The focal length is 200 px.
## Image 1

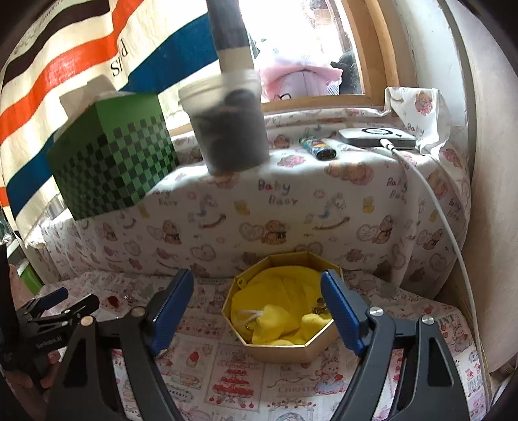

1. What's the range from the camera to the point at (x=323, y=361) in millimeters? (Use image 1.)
139 millimeters.
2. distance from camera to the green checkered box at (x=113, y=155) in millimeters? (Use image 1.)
162 millimeters.
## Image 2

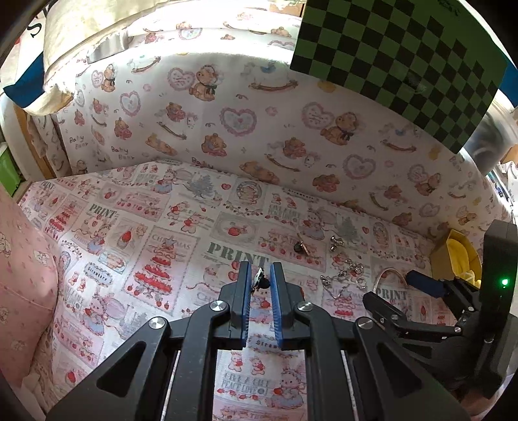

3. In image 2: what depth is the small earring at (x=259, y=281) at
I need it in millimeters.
124 millimeters.
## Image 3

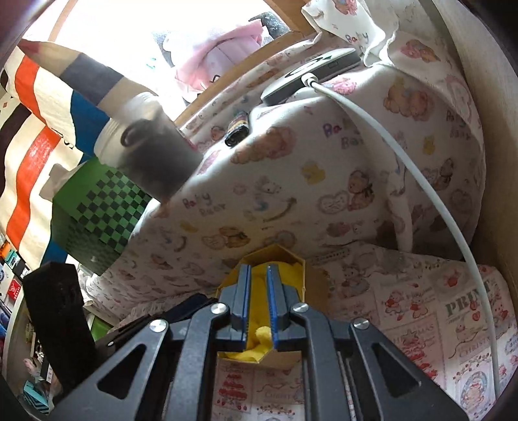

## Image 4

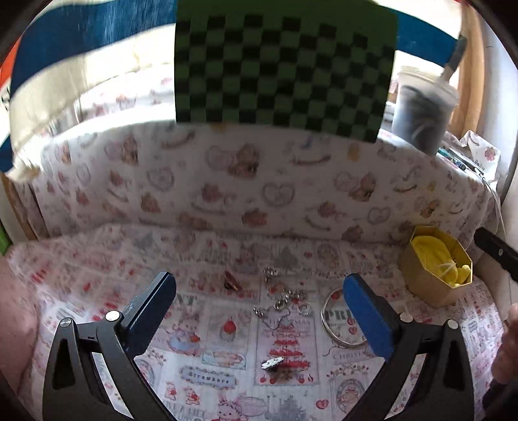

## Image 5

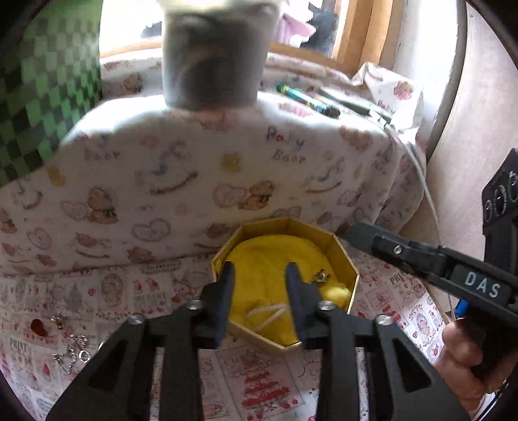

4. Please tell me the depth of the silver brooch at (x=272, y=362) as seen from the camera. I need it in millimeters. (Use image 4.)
121 millimeters.
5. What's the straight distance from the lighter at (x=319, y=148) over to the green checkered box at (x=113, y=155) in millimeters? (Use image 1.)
218 millimeters.
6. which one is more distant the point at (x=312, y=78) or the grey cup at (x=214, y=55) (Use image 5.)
The point at (x=312, y=78).
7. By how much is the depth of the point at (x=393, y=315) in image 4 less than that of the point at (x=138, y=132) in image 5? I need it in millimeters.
32 millimeters.
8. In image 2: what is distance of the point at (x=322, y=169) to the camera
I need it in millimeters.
197 millimeters.
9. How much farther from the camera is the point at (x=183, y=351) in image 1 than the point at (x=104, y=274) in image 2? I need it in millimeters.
35 millimeters.
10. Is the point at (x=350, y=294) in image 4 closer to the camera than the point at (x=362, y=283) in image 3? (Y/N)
Y.
